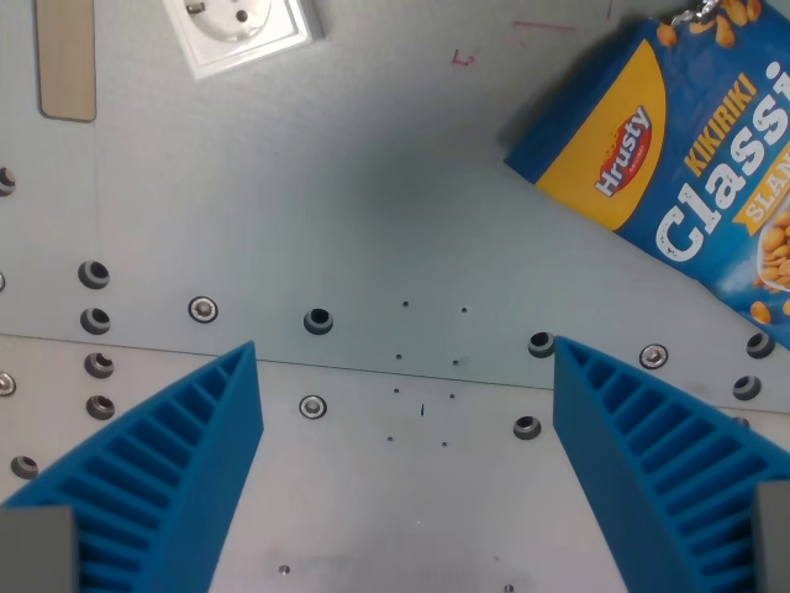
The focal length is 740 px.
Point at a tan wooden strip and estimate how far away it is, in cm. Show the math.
Pixel: (67, 59)
Opposite edges: (37, 61), (93, 60)
Span in the image = √((93 − 37)² + (61 − 60)²) = 56 px
Real span ≈ 3.1 cm
Distance = focal length × real span ÷ span in the image = 740 × 3.1 ÷ 56 = 41.0 cm
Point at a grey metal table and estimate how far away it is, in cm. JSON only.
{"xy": [369, 185], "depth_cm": 42.6}
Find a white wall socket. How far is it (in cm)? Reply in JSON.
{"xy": [242, 29], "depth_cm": 35.9}
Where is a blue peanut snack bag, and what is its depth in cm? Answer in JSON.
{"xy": [691, 161], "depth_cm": 39.2}
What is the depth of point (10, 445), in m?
0.493
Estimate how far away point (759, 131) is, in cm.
38.6
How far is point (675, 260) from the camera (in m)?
0.416
